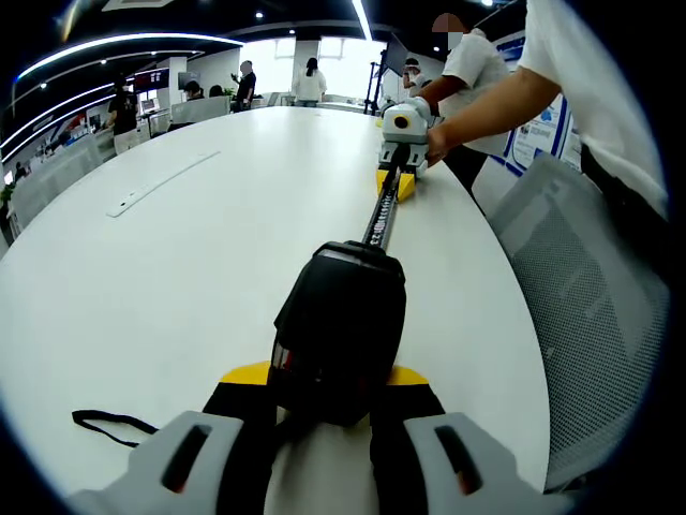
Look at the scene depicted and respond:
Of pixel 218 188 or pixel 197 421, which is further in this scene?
pixel 218 188

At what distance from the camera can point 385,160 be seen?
0.338 m

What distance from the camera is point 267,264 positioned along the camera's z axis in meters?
0.194

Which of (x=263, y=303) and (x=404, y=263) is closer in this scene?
(x=263, y=303)

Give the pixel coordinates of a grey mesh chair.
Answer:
[584,311]

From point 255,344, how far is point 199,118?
6.607 feet

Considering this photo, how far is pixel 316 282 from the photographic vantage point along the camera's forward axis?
0.074 metres

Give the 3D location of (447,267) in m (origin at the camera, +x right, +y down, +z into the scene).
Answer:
(0.122, 0.006, 0.223)

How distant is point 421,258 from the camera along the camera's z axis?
229mm

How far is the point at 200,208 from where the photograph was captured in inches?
9.86

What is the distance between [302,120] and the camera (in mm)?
864

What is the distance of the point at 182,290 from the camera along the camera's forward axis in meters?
0.158

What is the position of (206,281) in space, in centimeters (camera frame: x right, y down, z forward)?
(-10.8, 1.7, 16.9)

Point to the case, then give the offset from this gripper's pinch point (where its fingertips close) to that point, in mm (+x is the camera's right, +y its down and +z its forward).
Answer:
(341,326), offset (-1, -38, -46)

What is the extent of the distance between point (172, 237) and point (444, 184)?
0.510m

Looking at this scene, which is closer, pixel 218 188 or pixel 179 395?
pixel 179 395

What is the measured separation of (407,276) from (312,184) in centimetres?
20.9

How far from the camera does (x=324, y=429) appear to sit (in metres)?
0.103

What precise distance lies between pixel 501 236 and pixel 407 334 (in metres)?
0.307
